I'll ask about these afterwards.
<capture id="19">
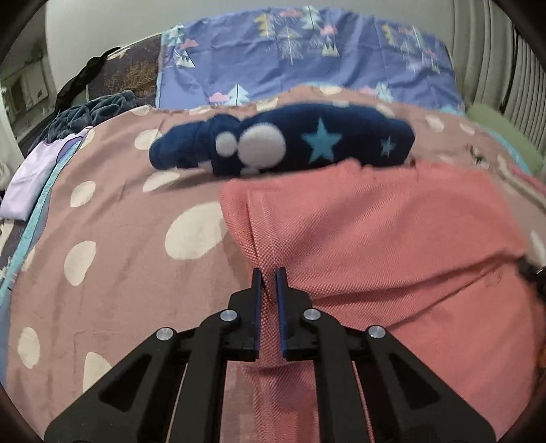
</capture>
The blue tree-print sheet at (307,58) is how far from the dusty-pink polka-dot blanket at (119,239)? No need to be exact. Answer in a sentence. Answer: Measured in 3D, the distance from the dusty-pink polka-dot blanket at (119,239) to the blue tree-print sheet at (307,58) is 34 inches.
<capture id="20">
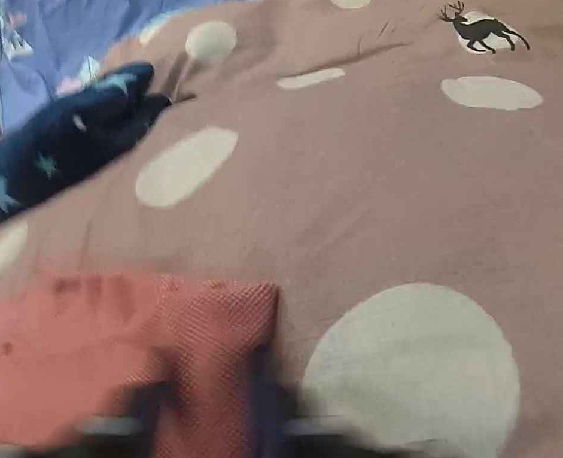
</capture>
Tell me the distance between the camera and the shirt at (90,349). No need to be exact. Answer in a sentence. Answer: Relative to the camera, the shirt at (90,349) sits at a depth of 6 inches.
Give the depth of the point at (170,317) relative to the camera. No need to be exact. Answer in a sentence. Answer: The point at (170,317) has a depth from the camera of 5 inches.
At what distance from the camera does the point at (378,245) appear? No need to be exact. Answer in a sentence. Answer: As far as I can tell, the point at (378,245) is 5 inches from the camera.
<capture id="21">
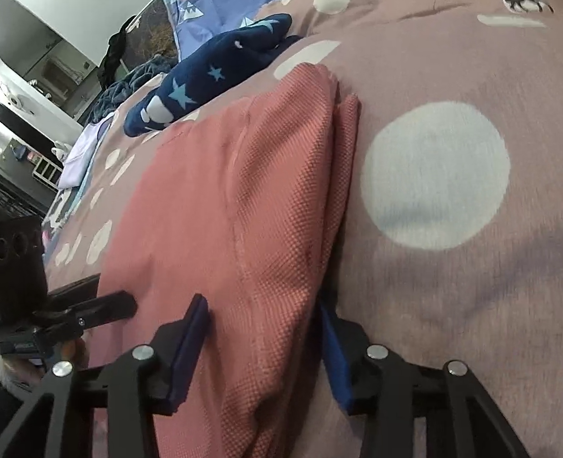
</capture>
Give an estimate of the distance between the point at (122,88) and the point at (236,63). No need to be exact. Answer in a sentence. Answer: distance from the point at (122,88) to the point at (236,63) is roughly 41 inches
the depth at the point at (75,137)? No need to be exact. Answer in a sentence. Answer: In this image, the depth of the point at (75,137) is roughly 95 inches.
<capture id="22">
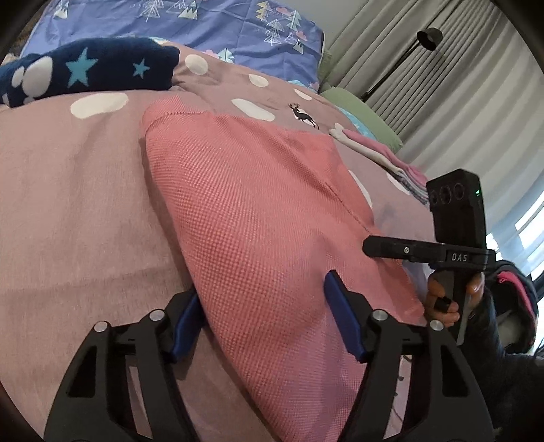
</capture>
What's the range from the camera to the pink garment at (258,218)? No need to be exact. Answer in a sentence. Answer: The estimated depth of the pink garment at (258,218) from the camera is 4 inches.
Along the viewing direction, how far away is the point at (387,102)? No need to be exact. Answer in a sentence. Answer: Measured from the camera, the point at (387,102) is 37 inches away.
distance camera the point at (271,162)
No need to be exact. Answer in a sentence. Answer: From where the picture was taken, the point at (271,162) is about 6 inches away.
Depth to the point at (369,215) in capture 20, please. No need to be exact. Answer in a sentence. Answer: Along the camera's viewing axis, the point at (369,215) in capture 20 is 6 inches out.
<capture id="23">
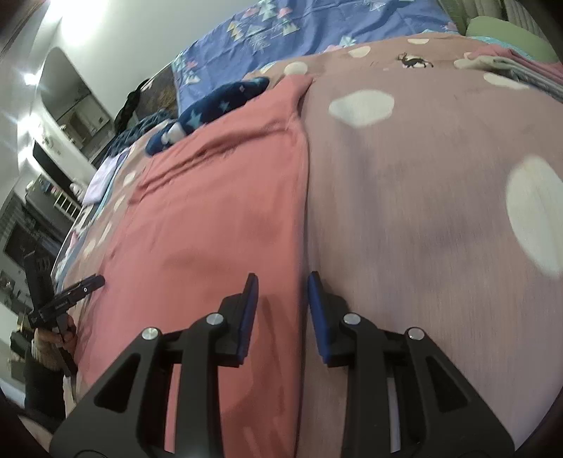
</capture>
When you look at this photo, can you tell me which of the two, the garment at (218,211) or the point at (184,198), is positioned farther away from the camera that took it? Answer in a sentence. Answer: Of the garment at (218,211) and the point at (184,198), the one with the larger depth is the point at (184,198).
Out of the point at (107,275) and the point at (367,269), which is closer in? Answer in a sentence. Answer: The point at (107,275) and the point at (367,269) differ in depth, and the closer of them is the point at (367,269).
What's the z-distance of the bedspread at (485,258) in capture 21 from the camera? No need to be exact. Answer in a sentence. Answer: The distance between the lens and the bedspread at (485,258) in capture 21 is 3 inches.
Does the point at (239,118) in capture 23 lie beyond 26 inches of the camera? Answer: Nope
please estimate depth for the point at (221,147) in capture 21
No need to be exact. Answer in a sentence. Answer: Measured from the camera, the point at (221,147) in capture 21 is 7 inches away.
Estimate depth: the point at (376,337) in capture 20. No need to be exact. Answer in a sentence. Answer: Along the camera's viewing axis, the point at (376,337) in capture 20 is 4 inches out.
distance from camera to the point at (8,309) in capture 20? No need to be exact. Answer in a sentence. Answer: The scene depth at the point at (8,309) in capture 20 is 8 inches.
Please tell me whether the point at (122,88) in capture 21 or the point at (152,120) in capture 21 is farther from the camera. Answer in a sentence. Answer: From the camera's viewpoint, the farther of the point at (122,88) in capture 21 and the point at (152,120) in capture 21 is the point at (122,88) in capture 21.
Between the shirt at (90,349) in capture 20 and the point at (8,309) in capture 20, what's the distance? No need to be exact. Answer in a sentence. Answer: Going straight from the shirt at (90,349) in capture 20 to the point at (8,309) in capture 20 covers 4 inches.
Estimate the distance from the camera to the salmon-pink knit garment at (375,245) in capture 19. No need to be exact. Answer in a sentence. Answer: The salmon-pink knit garment at (375,245) in capture 19 sits 6 inches from the camera.
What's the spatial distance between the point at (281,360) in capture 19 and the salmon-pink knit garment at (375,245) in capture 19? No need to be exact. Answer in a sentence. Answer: The salmon-pink knit garment at (375,245) in capture 19 lies at a distance from the point at (281,360) in capture 19 of about 4 inches.
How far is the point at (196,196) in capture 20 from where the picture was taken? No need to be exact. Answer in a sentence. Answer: The range from the camera to the point at (196,196) in capture 20 is 7 inches.
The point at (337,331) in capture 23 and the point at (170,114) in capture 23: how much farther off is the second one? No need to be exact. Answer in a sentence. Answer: Depth-wise, the point at (170,114) in capture 23 exceeds the point at (337,331) in capture 23 by 39 inches.
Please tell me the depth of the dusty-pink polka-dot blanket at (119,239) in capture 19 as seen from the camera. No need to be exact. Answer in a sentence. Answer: Seen from the camera, the dusty-pink polka-dot blanket at (119,239) in capture 19 lies at a depth of 8 inches.
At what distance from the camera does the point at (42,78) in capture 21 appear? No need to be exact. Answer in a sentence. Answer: The distance between the lens and the point at (42,78) in capture 21 is 88 inches.
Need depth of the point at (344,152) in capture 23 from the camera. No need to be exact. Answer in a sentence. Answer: The depth of the point at (344,152) in capture 23 is 6 inches.
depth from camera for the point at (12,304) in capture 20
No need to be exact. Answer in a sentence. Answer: The camera is separated from the point at (12,304) in capture 20 by 8 inches.
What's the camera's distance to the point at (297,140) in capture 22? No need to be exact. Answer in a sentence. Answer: As far as I can tell, the point at (297,140) in capture 22 is 8 inches from the camera.
